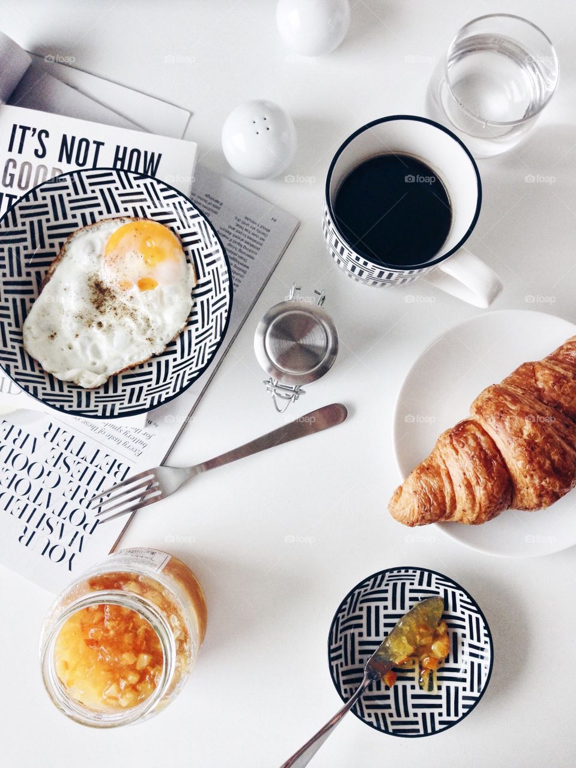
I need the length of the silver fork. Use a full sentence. The longest side of the silver fork is approximately 17.8 cm.
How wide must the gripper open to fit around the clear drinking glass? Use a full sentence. From the image, the width of the clear drinking glass is estimated at 8.6 cm.
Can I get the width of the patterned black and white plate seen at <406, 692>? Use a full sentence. The patterned black and white plate seen at <406, 692> is roughly 10.9 cm across.
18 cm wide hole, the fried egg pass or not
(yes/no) yes
